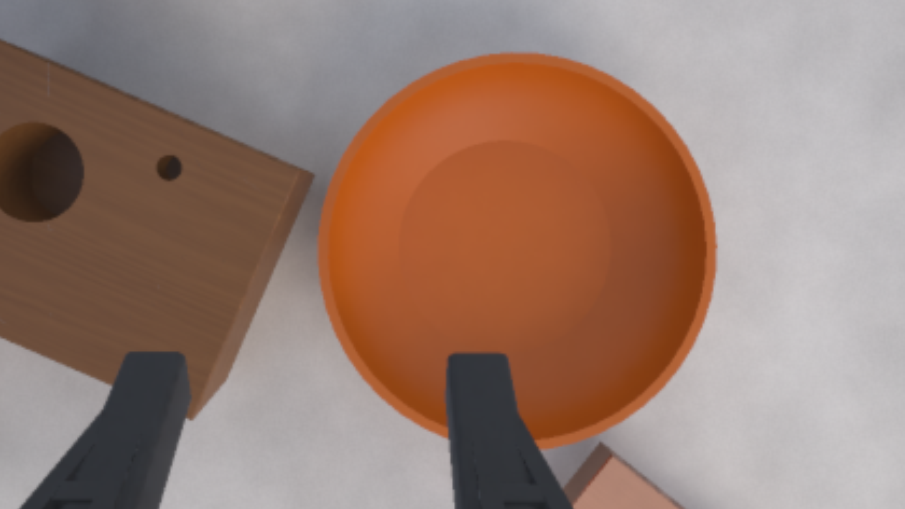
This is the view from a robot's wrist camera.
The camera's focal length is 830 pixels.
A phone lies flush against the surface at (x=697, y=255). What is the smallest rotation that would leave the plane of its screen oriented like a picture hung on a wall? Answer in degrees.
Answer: 12
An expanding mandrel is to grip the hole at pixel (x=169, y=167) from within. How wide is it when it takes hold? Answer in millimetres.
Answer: 6
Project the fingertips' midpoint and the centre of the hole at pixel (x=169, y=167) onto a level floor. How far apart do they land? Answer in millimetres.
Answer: 55
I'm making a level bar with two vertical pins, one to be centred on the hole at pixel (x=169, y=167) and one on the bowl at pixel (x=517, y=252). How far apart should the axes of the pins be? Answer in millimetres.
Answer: 92
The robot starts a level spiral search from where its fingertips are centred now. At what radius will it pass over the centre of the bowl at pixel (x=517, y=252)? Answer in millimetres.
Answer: 47
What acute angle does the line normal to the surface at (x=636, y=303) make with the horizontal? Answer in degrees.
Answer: 56
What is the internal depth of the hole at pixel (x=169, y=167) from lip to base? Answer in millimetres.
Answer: 10
